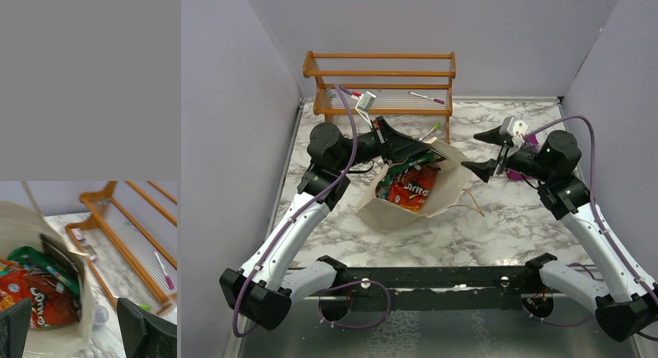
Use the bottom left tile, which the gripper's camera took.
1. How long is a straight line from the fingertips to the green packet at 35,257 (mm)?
230
